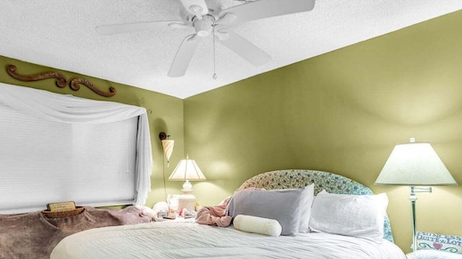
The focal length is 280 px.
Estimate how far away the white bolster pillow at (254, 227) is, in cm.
227.3
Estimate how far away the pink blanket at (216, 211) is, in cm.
274.0
